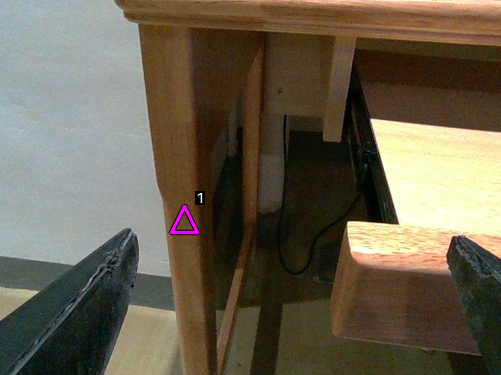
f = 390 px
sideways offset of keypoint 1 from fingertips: left by 7.6 centimetres
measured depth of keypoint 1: 36.2 centimetres
